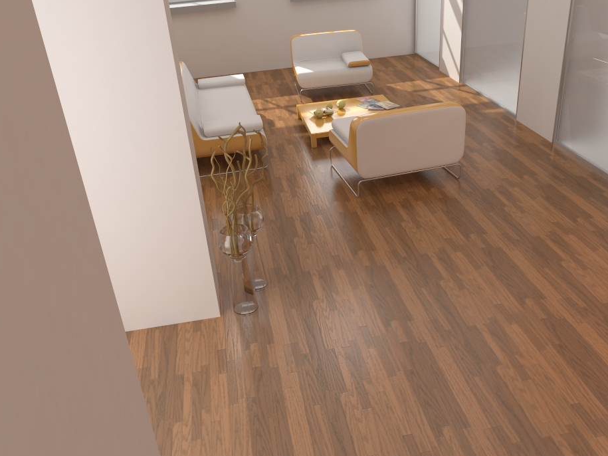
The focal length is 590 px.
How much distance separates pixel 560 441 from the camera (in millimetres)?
2515

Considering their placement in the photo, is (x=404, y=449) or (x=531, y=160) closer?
(x=404, y=449)

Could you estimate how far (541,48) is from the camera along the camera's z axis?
5.43 m

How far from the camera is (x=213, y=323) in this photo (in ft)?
11.3

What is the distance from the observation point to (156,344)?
3.31 m

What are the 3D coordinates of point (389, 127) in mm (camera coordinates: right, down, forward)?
(656, -765, 4506)

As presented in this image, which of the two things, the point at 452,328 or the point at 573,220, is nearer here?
the point at 452,328

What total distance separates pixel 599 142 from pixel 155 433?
407 cm

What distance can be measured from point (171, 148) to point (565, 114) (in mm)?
3792

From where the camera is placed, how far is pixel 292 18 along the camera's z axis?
27.9 ft

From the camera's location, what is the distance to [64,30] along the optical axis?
2.65 metres

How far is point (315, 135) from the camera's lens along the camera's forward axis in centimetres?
576

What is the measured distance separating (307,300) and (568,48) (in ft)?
10.9

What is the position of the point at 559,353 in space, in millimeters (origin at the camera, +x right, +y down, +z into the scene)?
(1303, 643, 2990)

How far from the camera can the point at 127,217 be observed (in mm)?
3111

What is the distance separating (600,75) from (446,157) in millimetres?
1365

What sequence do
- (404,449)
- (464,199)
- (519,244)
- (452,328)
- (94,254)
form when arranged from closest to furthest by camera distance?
(94,254) → (404,449) → (452,328) → (519,244) → (464,199)

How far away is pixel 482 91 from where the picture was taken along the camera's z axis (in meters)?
6.85

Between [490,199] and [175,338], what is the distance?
2.63 m

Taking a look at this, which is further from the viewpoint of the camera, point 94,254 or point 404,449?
point 404,449

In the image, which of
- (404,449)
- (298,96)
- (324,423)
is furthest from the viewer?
(298,96)

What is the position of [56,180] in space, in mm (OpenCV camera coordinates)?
(-290, -56, 694)

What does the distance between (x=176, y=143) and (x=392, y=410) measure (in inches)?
65.7
